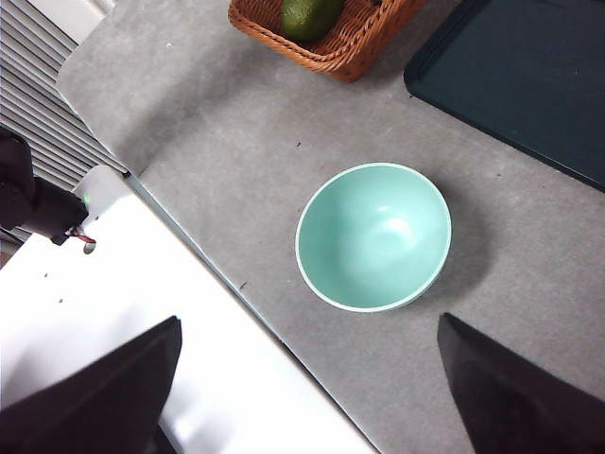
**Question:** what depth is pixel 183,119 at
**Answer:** Around 53.5 centimetres.

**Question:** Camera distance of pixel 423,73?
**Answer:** Around 41.8 centimetres.

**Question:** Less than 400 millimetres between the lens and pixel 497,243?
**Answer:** Yes.

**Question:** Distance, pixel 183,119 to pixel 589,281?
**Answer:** Around 45.9 centimetres.

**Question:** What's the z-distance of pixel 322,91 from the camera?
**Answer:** Around 46.3 centimetres.

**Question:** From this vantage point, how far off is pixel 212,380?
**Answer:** Around 38.6 centimetres.

